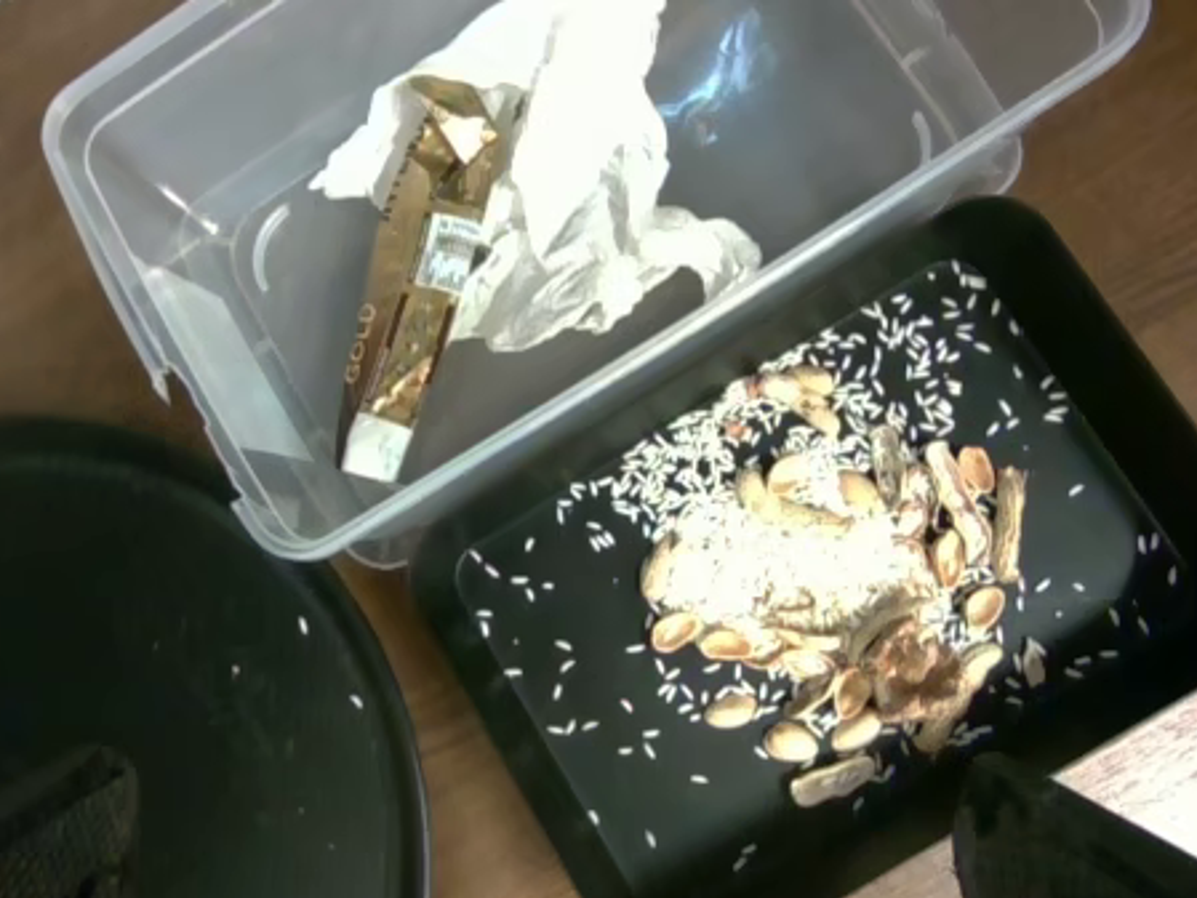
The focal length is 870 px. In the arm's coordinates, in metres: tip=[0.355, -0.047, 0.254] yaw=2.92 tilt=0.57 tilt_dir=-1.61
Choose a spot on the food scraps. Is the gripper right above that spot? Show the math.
Food scraps: at (843, 614)
Where the gripper would land: (617, 647)
Offset right in the picture ~ 0.088 m
Offset up in the picture ~ 0.015 m
Picture right, in the arm's axes = (cos(yaw), sin(yaw)) = (cos(2.92), sin(2.92)) = (-0.976, 0.220)
Picture up, in the arm's axes = (-sin(yaw), cos(yaw)) = (-0.220, -0.976)
Move = offset right * picture right + offset up * picture up = 0.088 * (-0.976, 0.220) + 0.015 * (-0.220, -0.976) = (-0.089, 0.005) m
Goal = tip + move = (0.355, -0.047) + (-0.089, 0.005) = (0.266, -0.042) m
Distance to move = sqrt((-0.089)**2 + 0.005**2) = 0.089 m
Lined up (within 0.02 m)? 0.089 >= 0.02, so no
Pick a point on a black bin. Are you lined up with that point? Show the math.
Black bin: at (1190, 627)
Where the gripper would land: (617, 647)
Offset right in the picture ~ 0.216 m
Offset up in the picture ~ 0.011 m
Picture right, in the arm's axes = (cos(yaw), sin(yaw)) = (cos(2.92), sin(2.92)) = (-0.976, 0.220)
Picture up, in the arm's axes = (-sin(yaw), cos(yaw)) = (-0.220, -0.976)
Move = offset right * picture right + offset up * picture up = 0.216 * (-0.976, 0.220) + 0.011 * (-0.220, -0.976) = (-0.213, 0.037) m
Goal = tip + move = (0.355, -0.047) + (-0.213, 0.037) = (0.142, -0.010) m
Distance to move = sqrt((-0.213)**2 + 0.037**2) = 0.216 m
Lined up (within 0.02 m)? 0.216 >= 0.02, so no
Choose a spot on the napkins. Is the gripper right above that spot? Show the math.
Napkins: at (550, 161)
Where the gripper would land: (617, 647)
Offset right in the picture ~ -0.025 m
Offset up in the picture ~ 0.191 m
Picture right, in the arm's axes = (cos(yaw), sin(yaw)) = (cos(2.92), sin(2.92)) = (-0.976, 0.220)
Picture up, in the arm's axes = (-sin(yaw), cos(yaw)) = (-0.220, -0.976)
Move = offset right * picture right + offset up * picture up = -0.025 * (-0.976, 0.220) + 0.191 * (-0.220, -0.976) = (-0.018, -0.192) m
Goal = tip + move = (0.355, -0.047) + (-0.018, -0.192) = (0.337, -0.239) m
Distance to move = sqrt((-0.018)**2 + (-0.192)**2) = 0.193 m
Lined up (within 0.02 m)? 0.193 >= 0.02, so no
